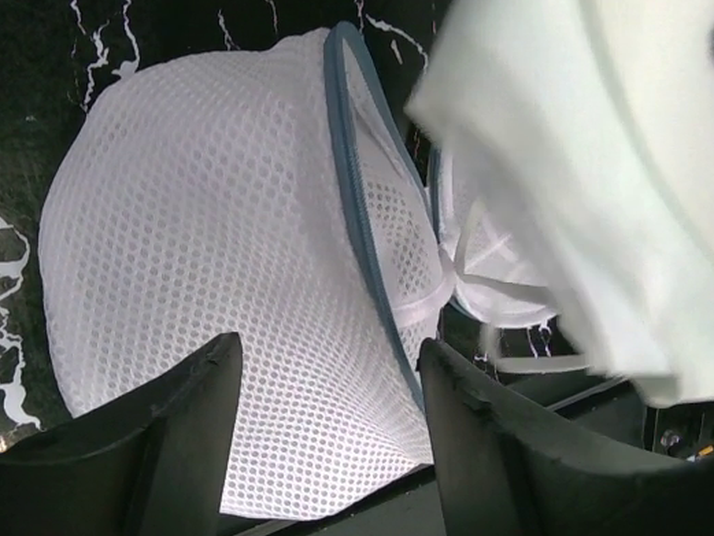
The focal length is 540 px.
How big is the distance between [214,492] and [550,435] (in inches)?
2.98

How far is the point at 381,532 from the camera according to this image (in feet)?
1.014

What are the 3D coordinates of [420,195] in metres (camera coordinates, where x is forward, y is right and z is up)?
(0.249, 0.029, 0.033)

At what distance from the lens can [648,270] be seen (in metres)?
0.112

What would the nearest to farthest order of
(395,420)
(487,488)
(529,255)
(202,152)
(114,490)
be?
(114,490) → (487,488) → (529,255) → (202,152) → (395,420)

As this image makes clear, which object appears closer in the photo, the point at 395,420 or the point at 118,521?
the point at 118,521

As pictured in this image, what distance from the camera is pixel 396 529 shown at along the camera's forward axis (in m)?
0.314

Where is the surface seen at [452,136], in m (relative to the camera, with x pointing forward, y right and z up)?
(0.106, 0.019, 0.026)

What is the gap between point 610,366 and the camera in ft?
0.392

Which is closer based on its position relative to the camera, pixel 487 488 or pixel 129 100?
pixel 487 488

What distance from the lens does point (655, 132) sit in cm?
10.6

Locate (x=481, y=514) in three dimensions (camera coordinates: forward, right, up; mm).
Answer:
(89, 21, -42)

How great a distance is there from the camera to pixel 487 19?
0.308ft

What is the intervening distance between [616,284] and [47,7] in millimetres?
204

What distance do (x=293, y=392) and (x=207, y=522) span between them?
9.1 centimetres

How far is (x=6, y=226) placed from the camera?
0.193 metres

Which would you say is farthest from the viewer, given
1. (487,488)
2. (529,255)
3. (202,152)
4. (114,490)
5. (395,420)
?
(395,420)

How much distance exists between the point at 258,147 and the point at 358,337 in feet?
0.239

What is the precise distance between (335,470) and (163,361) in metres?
0.088

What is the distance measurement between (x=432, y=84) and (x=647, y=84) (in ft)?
0.135

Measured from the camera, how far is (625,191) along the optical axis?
10.6cm

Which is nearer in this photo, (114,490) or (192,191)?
(114,490)

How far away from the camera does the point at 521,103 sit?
98mm
